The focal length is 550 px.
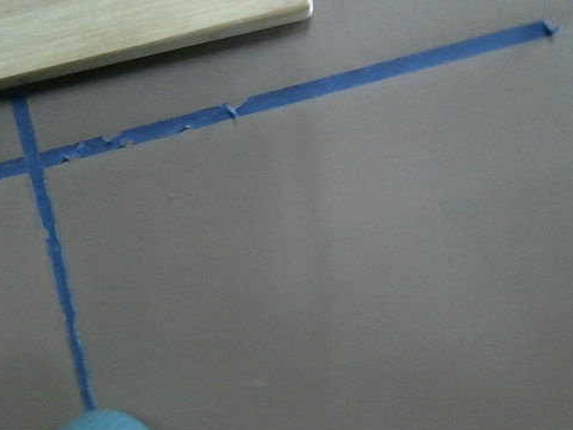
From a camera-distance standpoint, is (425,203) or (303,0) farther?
(425,203)

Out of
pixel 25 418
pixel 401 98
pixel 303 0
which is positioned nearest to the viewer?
pixel 303 0

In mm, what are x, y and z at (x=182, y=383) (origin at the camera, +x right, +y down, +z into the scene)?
(-65, 106, 338)

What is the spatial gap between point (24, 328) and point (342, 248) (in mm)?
209

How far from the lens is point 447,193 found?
0.33 metres

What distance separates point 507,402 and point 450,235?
0.11m

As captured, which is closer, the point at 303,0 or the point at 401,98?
the point at 303,0

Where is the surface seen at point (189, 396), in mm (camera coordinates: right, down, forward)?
(-61, 114, 338)

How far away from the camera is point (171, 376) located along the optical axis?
1.109 feet

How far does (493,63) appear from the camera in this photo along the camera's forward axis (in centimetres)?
32.1

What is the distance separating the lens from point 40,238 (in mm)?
341

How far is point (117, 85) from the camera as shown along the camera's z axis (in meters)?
0.33

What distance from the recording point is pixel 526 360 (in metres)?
0.33

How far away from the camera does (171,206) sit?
1.096ft

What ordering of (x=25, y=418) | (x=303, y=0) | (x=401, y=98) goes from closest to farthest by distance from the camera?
(x=303, y=0) < (x=401, y=98) < (x=25, y=418)

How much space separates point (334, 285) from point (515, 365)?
0.12 meters

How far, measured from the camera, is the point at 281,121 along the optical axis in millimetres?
328

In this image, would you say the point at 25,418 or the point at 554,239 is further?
the point at 25,418

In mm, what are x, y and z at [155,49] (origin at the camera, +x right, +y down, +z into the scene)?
(-75, -94, 313)

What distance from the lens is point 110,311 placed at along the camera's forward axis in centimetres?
33.9

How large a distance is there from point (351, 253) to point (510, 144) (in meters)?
0.11

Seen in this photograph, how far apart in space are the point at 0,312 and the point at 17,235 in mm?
51

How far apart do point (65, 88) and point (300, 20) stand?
14.9 cm
